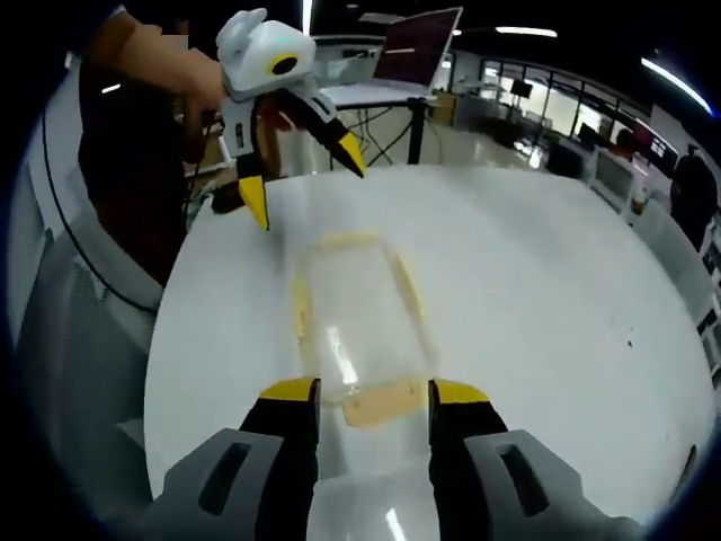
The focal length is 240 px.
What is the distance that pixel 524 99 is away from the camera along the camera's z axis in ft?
9.689

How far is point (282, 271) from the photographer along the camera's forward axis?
0.251 metres

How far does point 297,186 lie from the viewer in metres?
0.389

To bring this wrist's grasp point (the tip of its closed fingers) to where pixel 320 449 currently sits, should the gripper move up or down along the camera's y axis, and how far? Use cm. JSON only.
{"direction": "down", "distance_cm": 6.9}

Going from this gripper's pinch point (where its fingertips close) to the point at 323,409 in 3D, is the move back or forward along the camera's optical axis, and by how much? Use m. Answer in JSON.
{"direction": "forward", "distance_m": 0.028}

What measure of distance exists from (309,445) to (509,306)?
234 mm

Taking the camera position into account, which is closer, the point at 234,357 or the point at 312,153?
the point at 234,357

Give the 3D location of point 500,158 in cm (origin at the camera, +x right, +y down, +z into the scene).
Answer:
(191.6, -171.3, 284.8)

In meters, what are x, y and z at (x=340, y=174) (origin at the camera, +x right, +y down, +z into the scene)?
(-0.057, -0.190, 0.423)

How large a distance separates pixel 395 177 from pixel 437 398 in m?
0.403

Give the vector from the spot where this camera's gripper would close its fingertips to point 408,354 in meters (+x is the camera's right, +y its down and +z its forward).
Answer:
(0.020, 0.011, 0.061)

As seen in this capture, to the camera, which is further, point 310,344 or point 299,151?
point 299,151

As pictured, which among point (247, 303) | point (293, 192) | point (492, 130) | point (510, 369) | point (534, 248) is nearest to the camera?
point (510, 369)

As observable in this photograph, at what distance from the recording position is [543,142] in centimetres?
299.5

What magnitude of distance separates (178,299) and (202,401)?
0.137m

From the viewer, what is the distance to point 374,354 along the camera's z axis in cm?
18.9

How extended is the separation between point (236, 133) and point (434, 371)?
0.264 metres

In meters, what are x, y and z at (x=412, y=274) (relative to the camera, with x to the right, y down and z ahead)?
(0.045, 0.000, 0.251)

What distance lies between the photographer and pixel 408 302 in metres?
0.225

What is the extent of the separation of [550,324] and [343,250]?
0.253 metres

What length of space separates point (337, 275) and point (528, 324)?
8.26 inches

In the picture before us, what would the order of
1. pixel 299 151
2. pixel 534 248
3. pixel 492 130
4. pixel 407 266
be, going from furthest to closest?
pixel 492 130
pixel 299 151
pixel 534 248
pixel 407 266

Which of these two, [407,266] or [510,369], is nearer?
[510,369]

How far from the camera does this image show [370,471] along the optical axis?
0.407 feet

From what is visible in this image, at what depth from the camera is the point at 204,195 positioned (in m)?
0.508

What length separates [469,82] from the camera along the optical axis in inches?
132.40

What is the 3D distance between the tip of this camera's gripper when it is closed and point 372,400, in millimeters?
52
